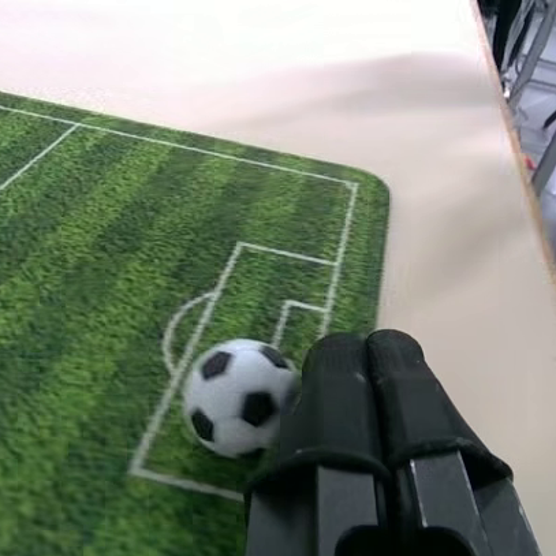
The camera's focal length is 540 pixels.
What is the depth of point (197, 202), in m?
0.172
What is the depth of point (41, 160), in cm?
18.0
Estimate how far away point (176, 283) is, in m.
0.142
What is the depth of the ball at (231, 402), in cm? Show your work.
Real size ≈ 2.3 cm
Opposite edges: (212, 451), (256, 341)
Size in the image = √((256 − 212)² + (451 − 341)²) = 118 px
Distance from the camera = focal length × real size ÷ size in the image = 540 × 2.3 ÷ 118 = 10.5 cm
